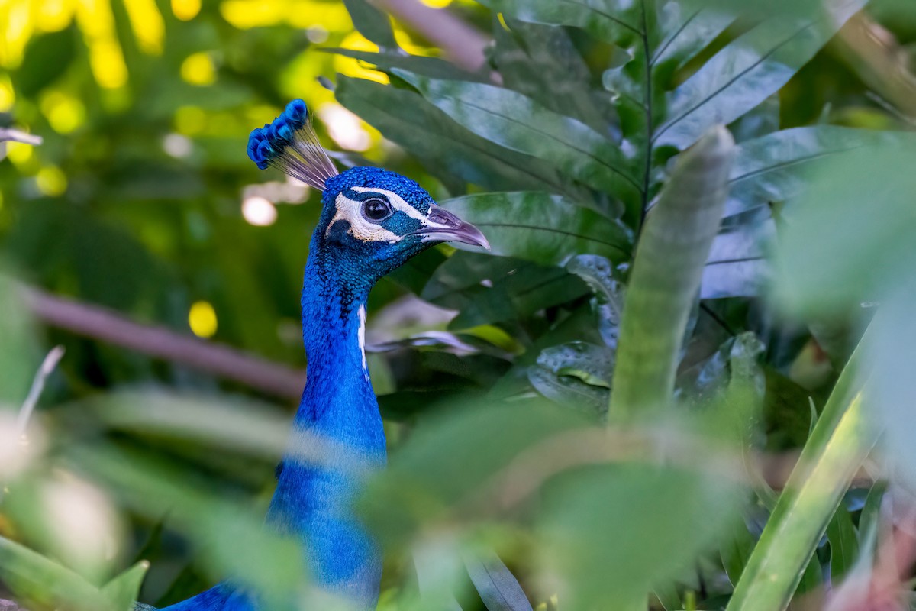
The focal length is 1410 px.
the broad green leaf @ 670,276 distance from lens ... 0.90m
